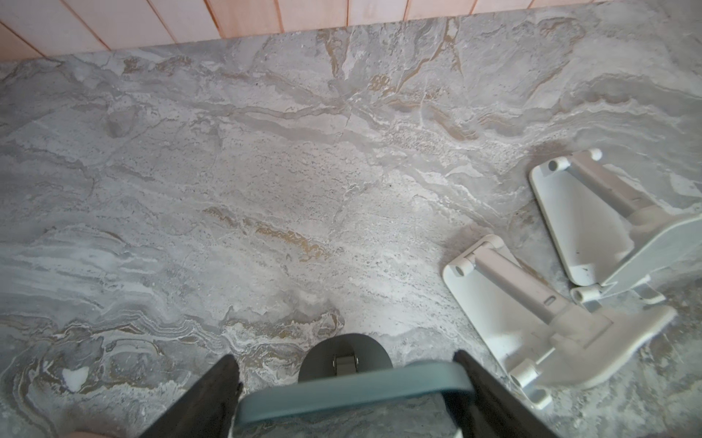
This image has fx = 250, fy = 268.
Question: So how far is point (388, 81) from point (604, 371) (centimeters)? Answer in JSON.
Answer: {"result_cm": 27}

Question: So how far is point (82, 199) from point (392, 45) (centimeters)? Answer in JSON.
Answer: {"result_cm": 35}

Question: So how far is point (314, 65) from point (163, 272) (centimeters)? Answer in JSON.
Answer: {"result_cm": 24}

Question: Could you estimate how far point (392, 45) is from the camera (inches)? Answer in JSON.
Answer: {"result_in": 11}

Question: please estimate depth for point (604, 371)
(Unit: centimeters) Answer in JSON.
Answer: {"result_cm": 12}

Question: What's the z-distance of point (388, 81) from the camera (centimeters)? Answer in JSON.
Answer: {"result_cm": 26}

